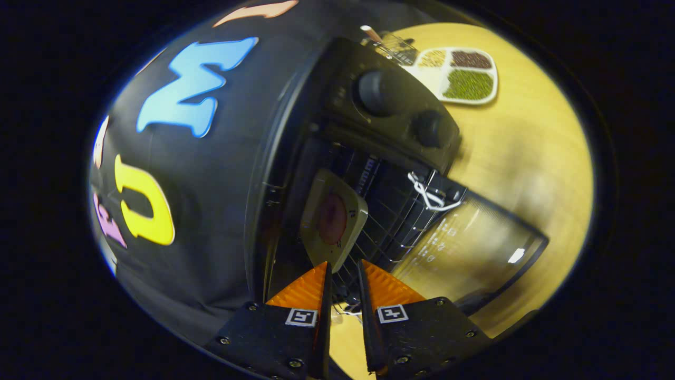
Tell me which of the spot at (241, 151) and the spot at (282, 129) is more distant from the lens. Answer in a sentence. Of the spot at (241, 151) and the spot at (282, 129), the more distant from the viewpoint is the spot at (241, 151).
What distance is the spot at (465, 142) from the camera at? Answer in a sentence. The distance from the camera to the spot at (465, 142) is 15.8 cm.
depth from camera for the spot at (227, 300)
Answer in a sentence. Seen from the camera, the spot at (227, 300) lies at a depth of 44.5 cm.
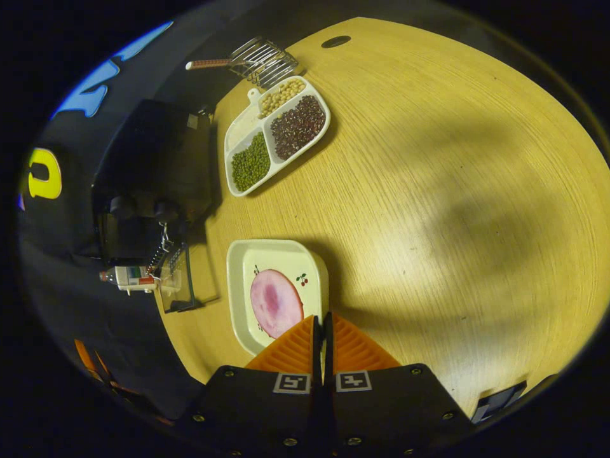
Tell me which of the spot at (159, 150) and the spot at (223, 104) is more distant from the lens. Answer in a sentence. Of the spot at (159, 150) and the spot at (223, 104), the more distant from the viewpoint is the spot at (223, 104).
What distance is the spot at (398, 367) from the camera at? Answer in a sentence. The distance from the camera to the spot at (398, 367) is 6.1 cm.
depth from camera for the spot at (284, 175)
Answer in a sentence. Seen from the camera, the spot at (284, 175) lies at a depth of 20.2 cm.
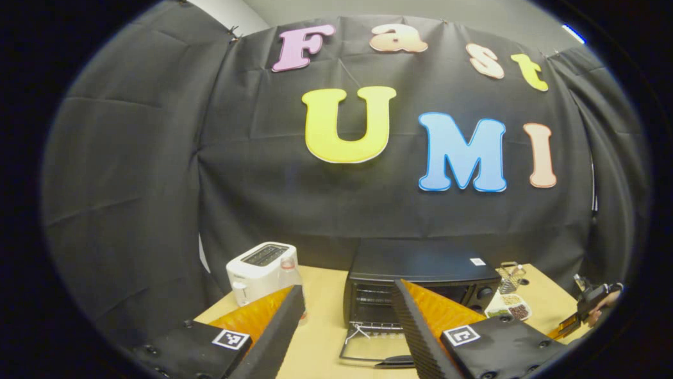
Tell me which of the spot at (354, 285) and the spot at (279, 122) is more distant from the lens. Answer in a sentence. Of the spot at (354, 285) and the spot at (279, 122), the more distant from the viewpoint is the spot at (279, 122).
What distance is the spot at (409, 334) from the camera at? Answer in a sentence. The distance from the camera to the spot at (409, 334) is 8.1 cm.
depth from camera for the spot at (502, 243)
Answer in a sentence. Seen from the camera, the spot at (502, 243) lies at a depth of 60.6 cm.
